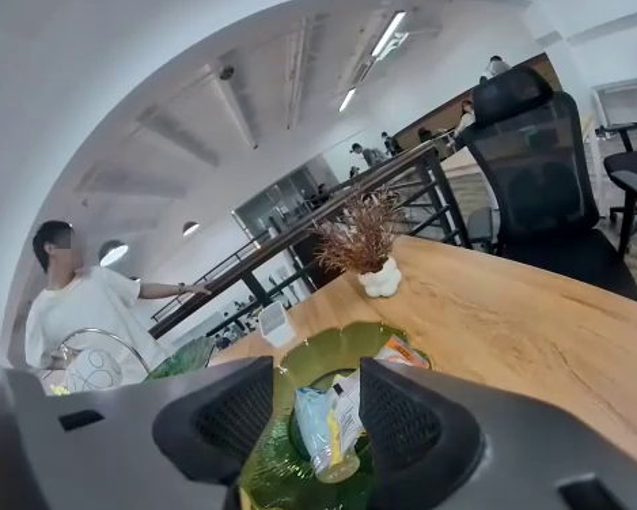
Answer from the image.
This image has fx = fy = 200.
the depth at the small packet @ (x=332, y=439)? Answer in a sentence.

The distance from the camera to the small packet @ (x=332, y=439) is 0.109 metres.

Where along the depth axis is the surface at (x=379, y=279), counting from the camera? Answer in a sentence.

From the look of it, the surface at (x=379, y=279) is 0.508 metres from the camera.

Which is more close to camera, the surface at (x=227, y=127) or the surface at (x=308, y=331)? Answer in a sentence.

Measured from the camera, the closer of the surface at (x=227, y=127) and the surface at (x=308, y=331) is the surface at (x=308, y=331).

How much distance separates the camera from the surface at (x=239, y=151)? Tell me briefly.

The depth of the surface at (x=239, y=151) is 4.917 metres.

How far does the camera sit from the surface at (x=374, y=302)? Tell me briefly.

The depth of the surface at (x=374, y=302) is 0.537 metres.

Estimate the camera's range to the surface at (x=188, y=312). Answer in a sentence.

Measured from the camera, the surface at (x=188, y=312) is 1.030 metres away.

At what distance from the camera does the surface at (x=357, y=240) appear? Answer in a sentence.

From the viewpoint of this photo, the surface at (x=357, y=240) is 0.469 metres away.

